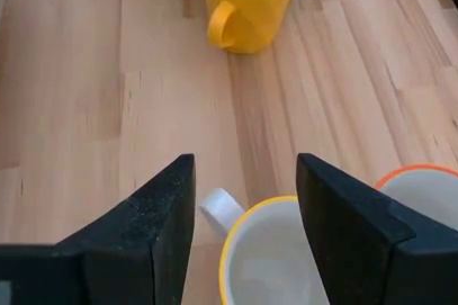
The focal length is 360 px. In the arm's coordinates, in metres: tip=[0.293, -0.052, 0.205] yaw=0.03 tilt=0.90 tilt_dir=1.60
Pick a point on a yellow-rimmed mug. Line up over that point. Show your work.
Yellow-rimmed mug: pixel (269, 254)
Spot straight below the gripper: (239, 238)
Gap right in the image: about 0.022 m
Gap up in the image: about -0.003 m
Image right, in the arm's axes = (cos(yaw), sin(yaw)) = (cos(0.03), sin(0.03)) = (1.000, 0.030)
Image up, in the arm's axes = (-sin(yaw), cos(yaw)) = (-0.030, 1.000)
Move = gap right * image right + gap up * image up = 0.022 * (1.000, 0.030) + (-0.003) * (-0.030, 1.000) = (0.022, -0.002) m
Target = tip + move = (0.293, -0.052) + (0.022, -0.002) = (0.315, -0.054) m
Length of the move = sqrt(0.022^2 + (-0.002)^2) = 0.022 m
Lined up before the move (within 0.02 m)? 0.022 >= 0.02, so no
